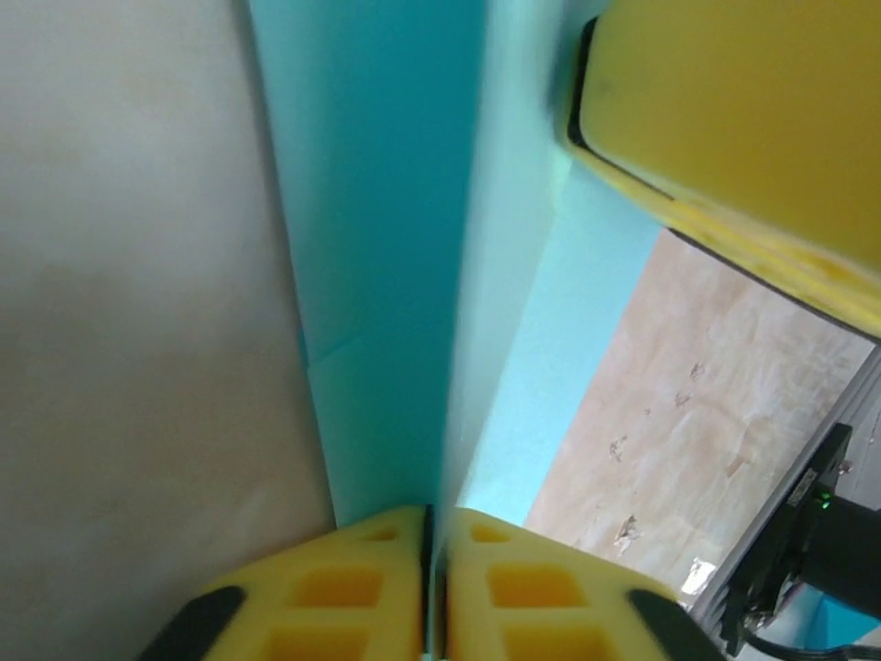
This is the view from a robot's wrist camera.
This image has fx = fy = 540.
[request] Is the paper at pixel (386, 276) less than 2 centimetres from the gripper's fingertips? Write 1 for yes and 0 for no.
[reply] 0
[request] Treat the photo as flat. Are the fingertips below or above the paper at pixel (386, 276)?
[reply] below
